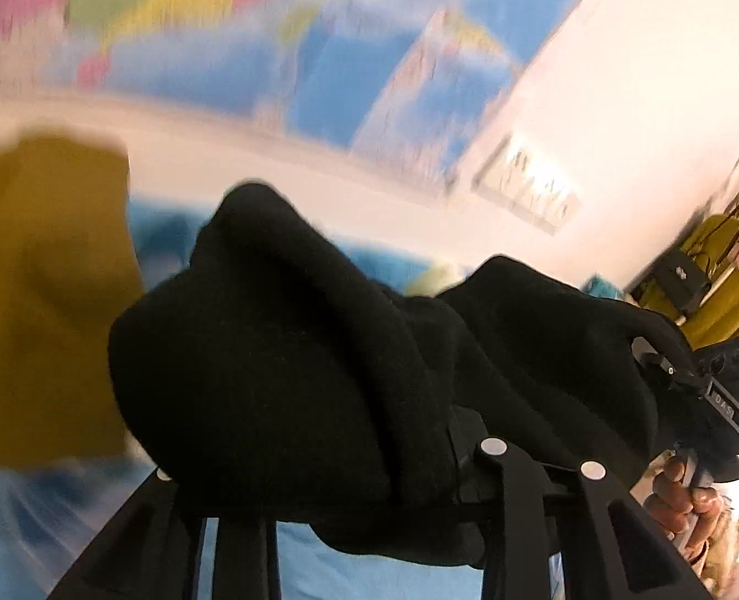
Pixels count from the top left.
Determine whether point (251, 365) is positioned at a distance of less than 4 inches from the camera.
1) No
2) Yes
2)
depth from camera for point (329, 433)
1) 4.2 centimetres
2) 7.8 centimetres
2)
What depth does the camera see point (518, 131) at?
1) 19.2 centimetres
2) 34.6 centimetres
2)
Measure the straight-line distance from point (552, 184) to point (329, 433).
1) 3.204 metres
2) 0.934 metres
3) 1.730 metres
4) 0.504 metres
4)
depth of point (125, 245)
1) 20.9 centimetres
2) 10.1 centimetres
1)
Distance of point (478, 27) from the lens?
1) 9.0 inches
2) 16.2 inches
1)
